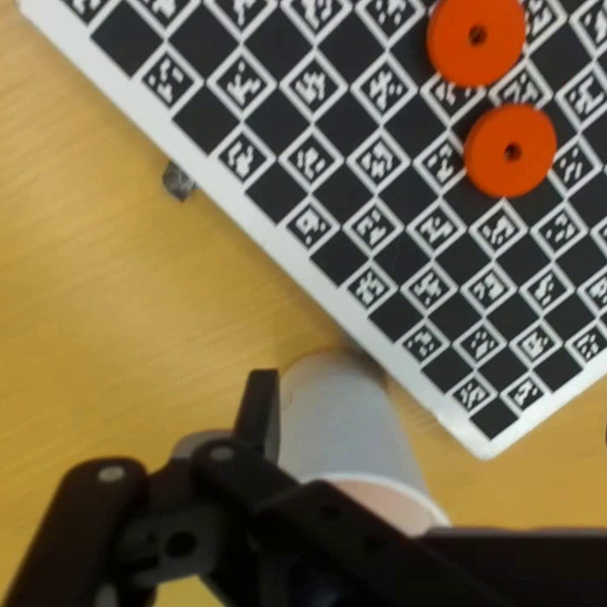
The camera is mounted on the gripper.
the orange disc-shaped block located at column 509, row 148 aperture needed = 3.7 cm
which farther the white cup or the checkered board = the checkered board
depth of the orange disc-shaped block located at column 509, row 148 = 25.8 cm
